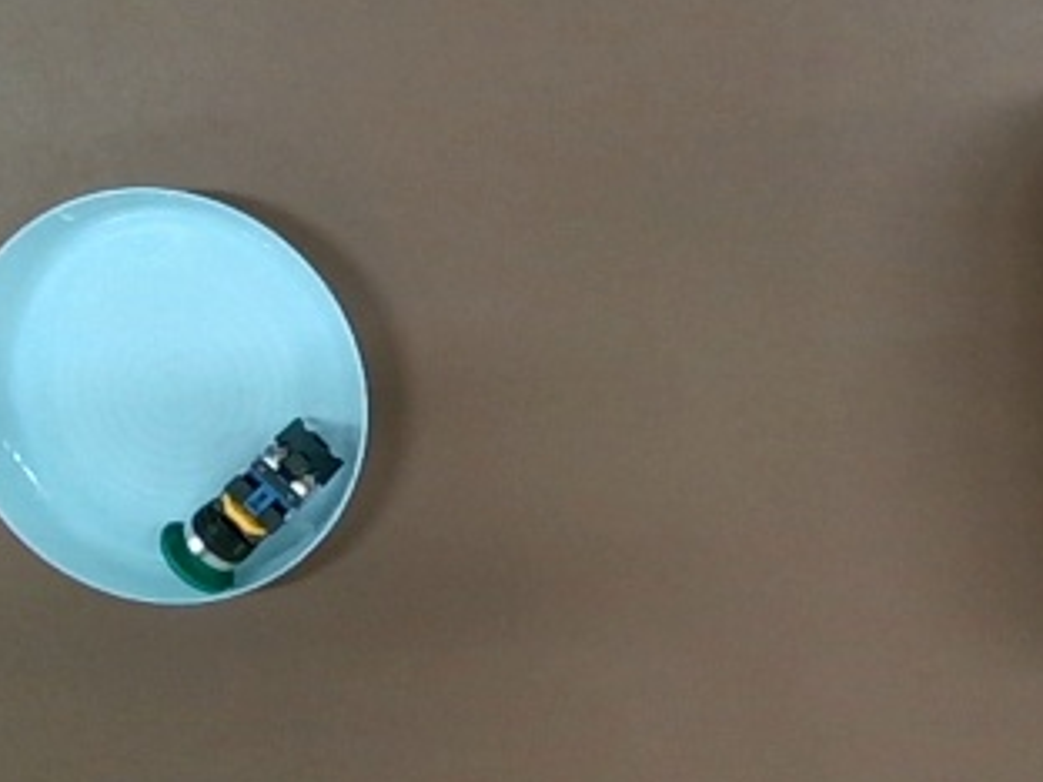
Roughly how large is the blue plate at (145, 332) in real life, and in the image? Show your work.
Actual span ≈ 18.8 cm
Opposite edges: (6, 243), (313, 551)
Apparent span = sqrt((313 - 6)^2 + (551 - 243)^2) = 435 px
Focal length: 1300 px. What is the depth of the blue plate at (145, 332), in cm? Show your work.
Distance from the camera = focal length * actual span / apparent span = 1300 * 18.8 / 435 = 56.2 cm
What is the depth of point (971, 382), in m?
0.561
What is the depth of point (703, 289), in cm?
55.9
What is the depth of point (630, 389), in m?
0.568
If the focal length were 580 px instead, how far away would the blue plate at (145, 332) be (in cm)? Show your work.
Distance from the camera = focal length * actual span / apparent span = 580 * 18.8 / 435 = 25.1 cm
